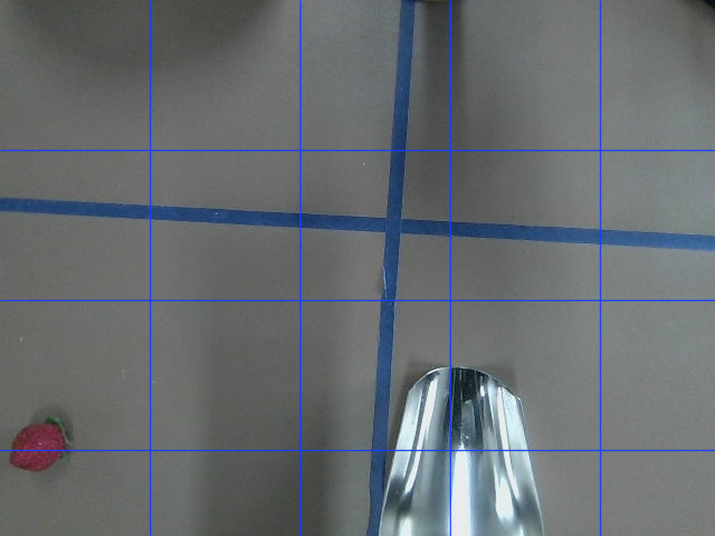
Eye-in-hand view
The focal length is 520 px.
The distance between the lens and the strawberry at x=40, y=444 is 33.4 centimetres.
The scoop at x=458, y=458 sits 32.5 centimetres from the camera.
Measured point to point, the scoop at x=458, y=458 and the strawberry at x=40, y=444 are 27.0 centimetres apart.
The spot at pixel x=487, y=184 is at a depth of 34.7 centimetres.
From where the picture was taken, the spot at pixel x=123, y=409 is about 35.6 centimetres away.
